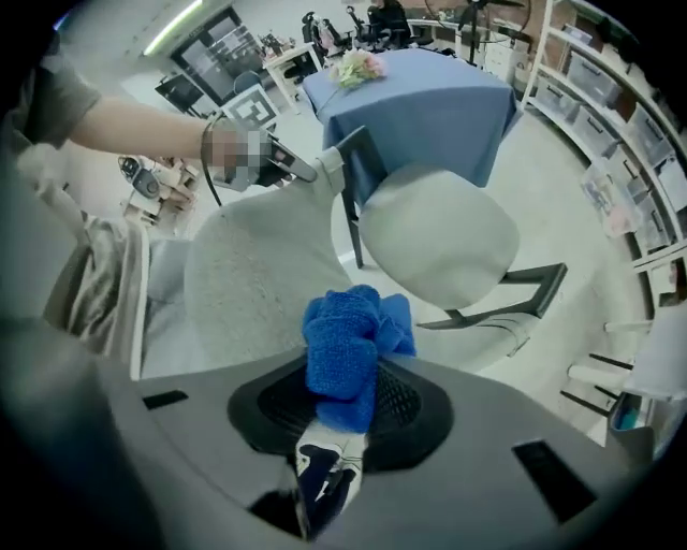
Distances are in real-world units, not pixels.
From the spot at pixel <398, 200> to the spot at pixel <308, 201> it is 282 mm.
The depth of the spot at pixel <485, 284> is 326 mm.
For the spot at pixel <457, 259> versus the spot at pixel <308, 201>, the deeper object is the spot at pixel <457, 259>.
The camera sees the spot at pixel <234, 150> at a depth of 189 mm.
The nearer to the camera, of the spot at pixel <228, 184> and the spot at pixel <398, 200>, is the spot at pixel <228, 184>.
The distance from the camera to the spot at pixel <395, 146> comes out to 411 mm.
